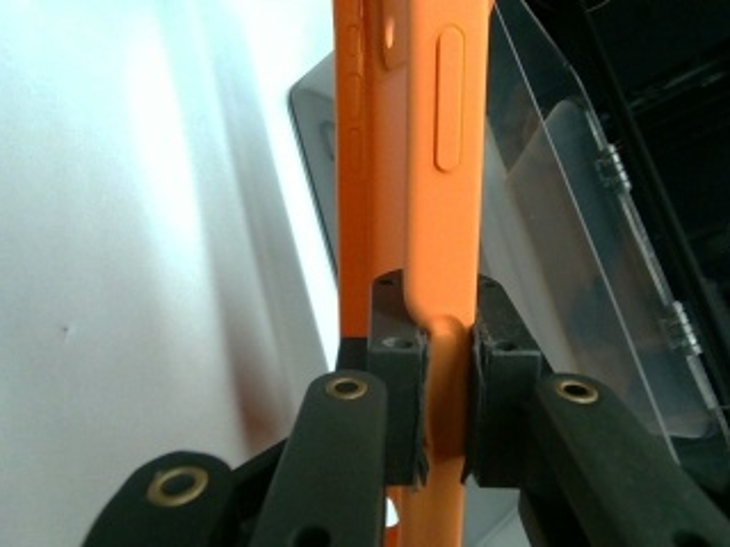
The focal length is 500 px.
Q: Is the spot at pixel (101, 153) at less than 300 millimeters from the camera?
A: yep
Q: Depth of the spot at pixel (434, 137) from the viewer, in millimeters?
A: about 72 millimeters
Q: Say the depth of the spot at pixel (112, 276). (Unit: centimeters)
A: about 13 centimeters
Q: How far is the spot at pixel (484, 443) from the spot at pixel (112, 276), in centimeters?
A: about 11 centimeters
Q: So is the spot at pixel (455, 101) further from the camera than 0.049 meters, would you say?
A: yep
